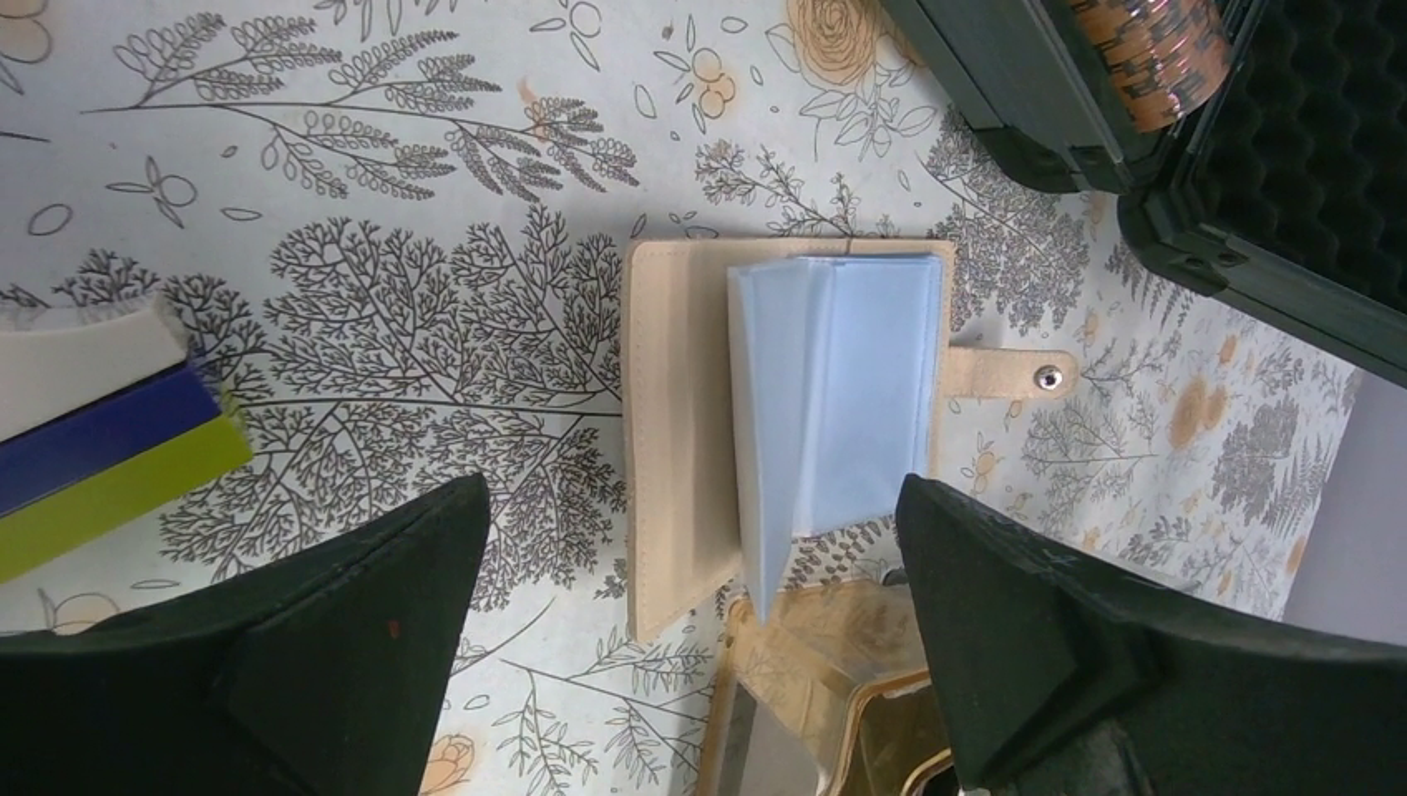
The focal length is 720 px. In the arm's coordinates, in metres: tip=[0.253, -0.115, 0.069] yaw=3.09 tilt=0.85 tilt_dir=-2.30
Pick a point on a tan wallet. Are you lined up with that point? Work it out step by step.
Tan wallet: pixel (681, 465)
Going straight down, the gripper lands at: (572, 429)
Offset right in the picture: about 0.020 m
Offset up in the picture: about -0.008 m
Picture right, in the arm's axes = (cos(yaw), sin(yaw)) = (cos(3.09), sin(3.09)) = (-0.999, 0.052)
Picture up, in the arm's axes = (-sin(yaw), cos(yaw)) = (-0.052, -0.999)
Move = offset right * picture right + offset up * picture up = 0.020 * (-0.999, 0.052) + (-0.008) * (-0.052, -0.999) = (-0.020, 0.009) m
New position = tip + move = (0.253, -0.115) + (-0.020, 0.009) = (0.233, -0.106) m
Distance to move = sqrt((-0.020)^2 + 0.009^2) = 0.022 m
Lined up (within 0.02 m)? 0.022 >= 0.02, so no
